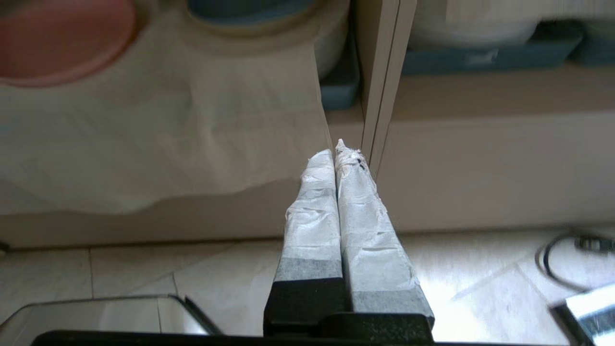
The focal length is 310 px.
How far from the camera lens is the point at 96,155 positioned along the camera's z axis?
426 mm

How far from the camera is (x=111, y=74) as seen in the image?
386mm

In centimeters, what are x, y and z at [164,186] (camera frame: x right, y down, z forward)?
(-21.2, 1.6, 45.8)

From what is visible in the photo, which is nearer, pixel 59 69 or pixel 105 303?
pixel 59 69

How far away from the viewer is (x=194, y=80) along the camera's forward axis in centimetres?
37.3

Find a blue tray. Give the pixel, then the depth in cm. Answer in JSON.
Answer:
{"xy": [339, 81], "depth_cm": 38.6}

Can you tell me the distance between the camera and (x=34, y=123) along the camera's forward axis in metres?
0.394

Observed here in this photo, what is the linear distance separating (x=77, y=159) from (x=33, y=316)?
0.819 ft

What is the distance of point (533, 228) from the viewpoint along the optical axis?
738mm

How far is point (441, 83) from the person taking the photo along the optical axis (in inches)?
17.11

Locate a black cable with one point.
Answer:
(547, 261)

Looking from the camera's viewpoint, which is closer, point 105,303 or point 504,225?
point 105,303

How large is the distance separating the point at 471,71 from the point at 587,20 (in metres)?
0.157

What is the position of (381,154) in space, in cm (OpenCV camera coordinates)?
(11.0, -3.0, 46.2)

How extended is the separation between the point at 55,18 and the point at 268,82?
0.358 meters

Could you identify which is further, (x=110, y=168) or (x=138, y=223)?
(x=138, y=223)

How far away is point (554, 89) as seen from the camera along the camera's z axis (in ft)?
1.400

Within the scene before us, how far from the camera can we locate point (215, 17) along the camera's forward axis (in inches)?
15.27

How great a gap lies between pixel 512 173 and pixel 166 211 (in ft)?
2.072
